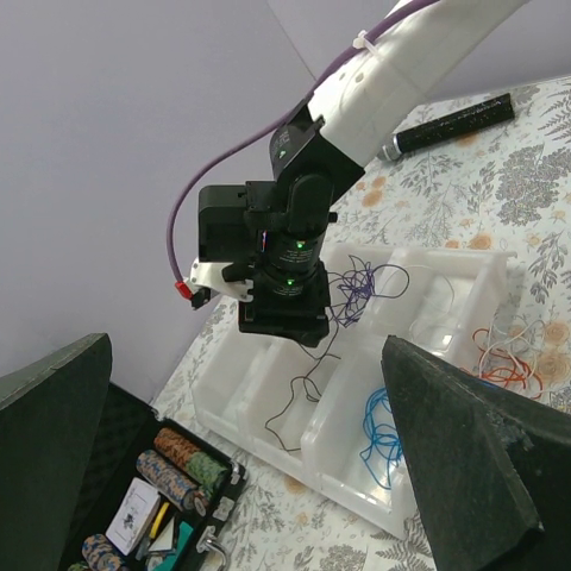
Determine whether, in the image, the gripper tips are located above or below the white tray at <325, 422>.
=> Above
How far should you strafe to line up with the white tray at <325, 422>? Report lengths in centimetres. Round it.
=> Right: 9 cm
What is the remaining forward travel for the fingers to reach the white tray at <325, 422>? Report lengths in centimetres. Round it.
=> 14 cm
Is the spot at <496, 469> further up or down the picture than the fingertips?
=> Down
